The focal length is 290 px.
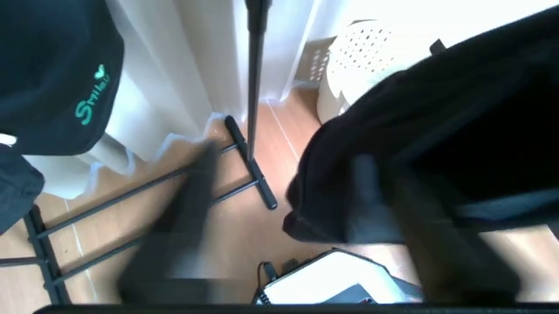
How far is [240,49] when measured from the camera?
2.360 ft

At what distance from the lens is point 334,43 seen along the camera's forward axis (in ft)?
3.23

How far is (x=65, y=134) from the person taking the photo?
397 mm

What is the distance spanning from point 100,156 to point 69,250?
372 millimetres

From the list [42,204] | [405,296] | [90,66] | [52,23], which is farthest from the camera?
[42,204]

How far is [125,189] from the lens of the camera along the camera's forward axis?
1.05 m

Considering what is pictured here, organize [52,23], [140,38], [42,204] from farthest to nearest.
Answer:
[42,204] > [140,38] > [52,23]

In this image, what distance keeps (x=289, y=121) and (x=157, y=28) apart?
74.9 centimetres

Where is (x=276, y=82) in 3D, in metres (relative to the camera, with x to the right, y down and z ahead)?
(0.002, -0.278, 1.044)

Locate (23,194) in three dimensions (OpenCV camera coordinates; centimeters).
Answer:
(-34.7, 5.0, 38.4)

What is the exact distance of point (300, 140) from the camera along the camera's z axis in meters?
1.19

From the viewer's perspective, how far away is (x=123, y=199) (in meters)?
1.04

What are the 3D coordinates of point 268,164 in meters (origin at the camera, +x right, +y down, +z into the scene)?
(-0.030, 0.028, 1.148)

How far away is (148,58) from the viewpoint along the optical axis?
22.63 inches

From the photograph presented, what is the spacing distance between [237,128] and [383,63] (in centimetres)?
66.4

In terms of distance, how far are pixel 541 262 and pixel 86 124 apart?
1613 millimetres

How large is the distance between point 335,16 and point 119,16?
60.7 centimetres

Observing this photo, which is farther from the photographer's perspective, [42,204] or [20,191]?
[42,204]

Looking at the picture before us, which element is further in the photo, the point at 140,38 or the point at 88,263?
the point at 88,263

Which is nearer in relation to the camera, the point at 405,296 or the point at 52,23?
the point at 52,23

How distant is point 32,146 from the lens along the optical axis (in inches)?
13.57

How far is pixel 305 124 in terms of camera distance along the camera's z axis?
1225 mm

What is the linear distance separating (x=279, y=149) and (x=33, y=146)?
0.89m
